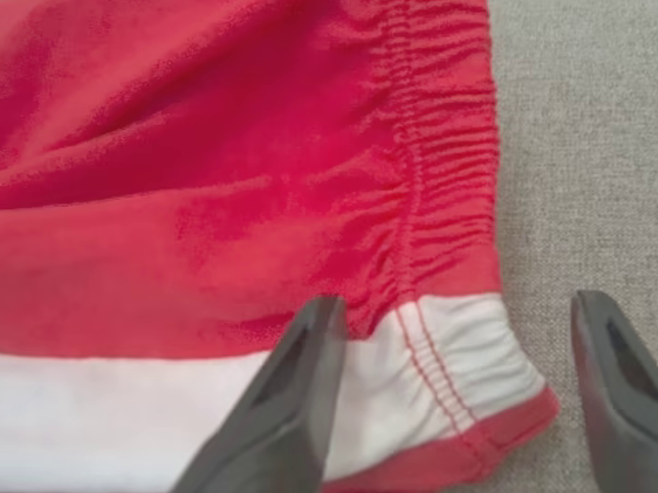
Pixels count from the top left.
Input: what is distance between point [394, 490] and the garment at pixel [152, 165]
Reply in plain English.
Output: Somewhere around 7.8cm.
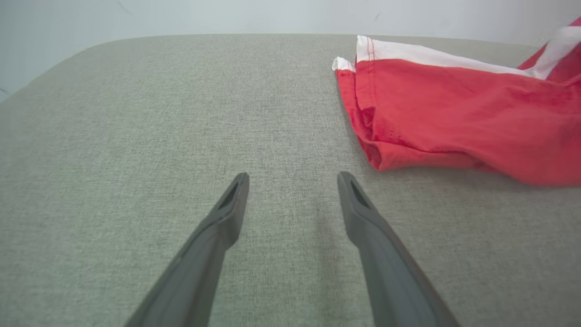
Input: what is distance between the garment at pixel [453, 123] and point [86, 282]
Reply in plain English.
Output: Somewhere around 27.6cm.
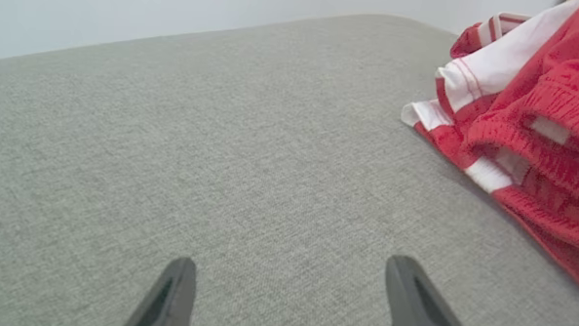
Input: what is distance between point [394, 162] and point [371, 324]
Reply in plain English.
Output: Somewhere around 11.5cm.
